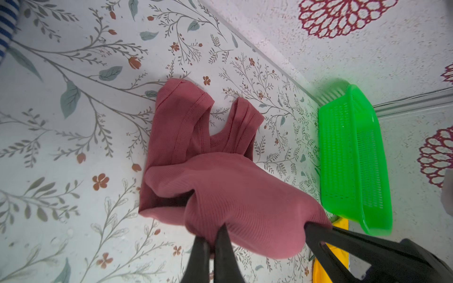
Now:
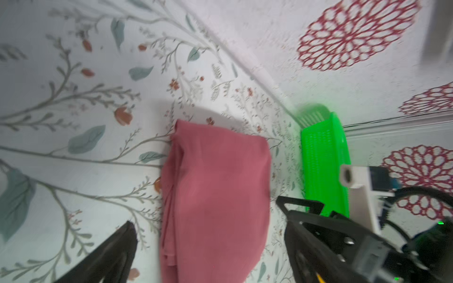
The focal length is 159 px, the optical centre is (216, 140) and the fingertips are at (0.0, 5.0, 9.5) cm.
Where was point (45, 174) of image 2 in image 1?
[86, 87]
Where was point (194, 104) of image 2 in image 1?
[192, 63]
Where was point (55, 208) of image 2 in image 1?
[90, 108]
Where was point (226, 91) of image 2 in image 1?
[225, 57]
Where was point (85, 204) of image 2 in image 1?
[107, 112]
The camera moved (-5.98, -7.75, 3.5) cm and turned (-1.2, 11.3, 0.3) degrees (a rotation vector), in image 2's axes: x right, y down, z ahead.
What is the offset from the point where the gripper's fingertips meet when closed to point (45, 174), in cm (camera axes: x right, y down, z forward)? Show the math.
Same point in image 1: (86, 87)
Lens distortion: small
Without the rotation = (86, 87) rotated by (1.2, -11.3, -0.3) degrees = (21, 72)
Shift in y = 72 - 174 = -102 px
Pixels from centre = 72 - 140 = -68 px
Depth = (focal length · move down - pixels from centre · move ahead) / shift = (159 · (-7.75) - (-68) · 3.5) / (-102) = (-1232.25 - (-238)) / (-102) = -994.25 / (-102) = 9.7 cm
Right of the camera = (x - centre x) · depth / focal length = (45 - 216) · 9.7 / 159 = -10.4 cm
Down from the camera = (y - centre y) · depth / focal length = (174 - 140) · 9.7 / 159 = 2.1 cm
Offset = (right, down, depth) - fingertips = (-10.4, 2.1, 9.7) - (0.0, 5.0, 9.5) = (-10.4, -2.9, 0.2) cm
Between the fingers? no
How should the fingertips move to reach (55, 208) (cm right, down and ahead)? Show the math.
Same point in image 1: (90, 108)
Lens distortion: small
Without the rotation = (90, 108) rotated by (1.2, -11.3, -0.3) degrees = (27, 98)
Shift in y = 98 - 208 = -110 px
Pixels from centre = 98 - 140 = -42 px
Depth = (focal length · move down - pixels from centre · move ahead) / shift = (159 · (-7.75) - (-42) · 3.5) / (-110) = (-1232.25 - (-147)) / (-110) = -1085.25 / (-110) = 9.9 cm
Right of the camera ≈ -10.1 cm
Down from the camera ≈ 4.0 cm
Offset = (right, down, depth) - fingertips = (-10.1, 4.0, 9.9) - (0.0, 5.0, 9.5) = (-10.1, -1.0, 0.4) cm
Between the fingers? no
